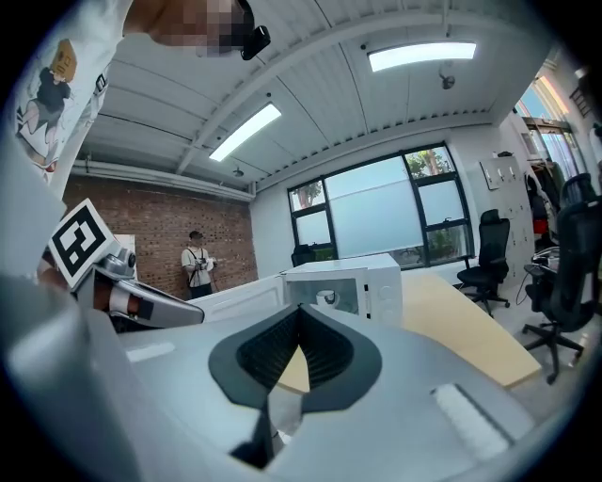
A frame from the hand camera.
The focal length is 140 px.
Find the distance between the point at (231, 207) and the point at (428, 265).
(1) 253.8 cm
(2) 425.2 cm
(2) 425.2 cm
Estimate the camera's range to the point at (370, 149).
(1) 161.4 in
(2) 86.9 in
(2) 86.9 in
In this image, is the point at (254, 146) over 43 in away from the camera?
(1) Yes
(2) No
(1) Yes
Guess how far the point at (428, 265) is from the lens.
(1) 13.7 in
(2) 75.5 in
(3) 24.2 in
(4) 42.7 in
(2) 75.5 in
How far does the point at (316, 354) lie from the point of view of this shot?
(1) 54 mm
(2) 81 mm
(2) 81 mm
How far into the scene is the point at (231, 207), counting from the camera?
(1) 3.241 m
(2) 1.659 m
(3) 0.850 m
(1) 3.241 m
